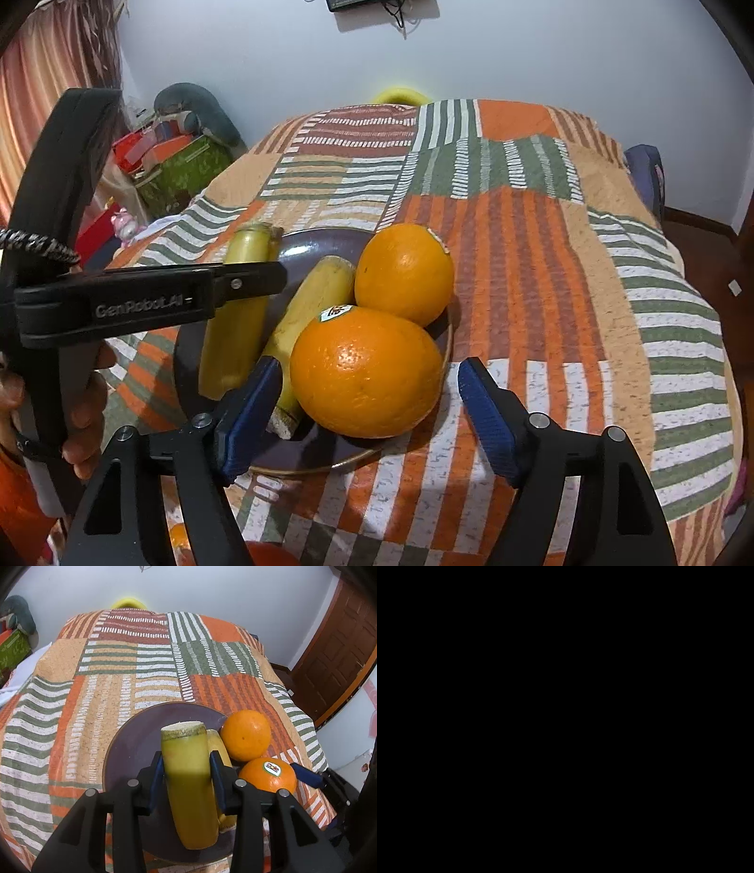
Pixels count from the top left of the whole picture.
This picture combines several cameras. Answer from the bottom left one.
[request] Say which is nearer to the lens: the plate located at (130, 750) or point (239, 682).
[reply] plate located at (130, 750)
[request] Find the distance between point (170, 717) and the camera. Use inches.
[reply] 7.1
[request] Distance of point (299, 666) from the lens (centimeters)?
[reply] 149.9
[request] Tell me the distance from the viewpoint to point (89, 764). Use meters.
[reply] 0.132
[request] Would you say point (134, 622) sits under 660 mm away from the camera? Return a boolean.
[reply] True
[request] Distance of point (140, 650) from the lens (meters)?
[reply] 0.279
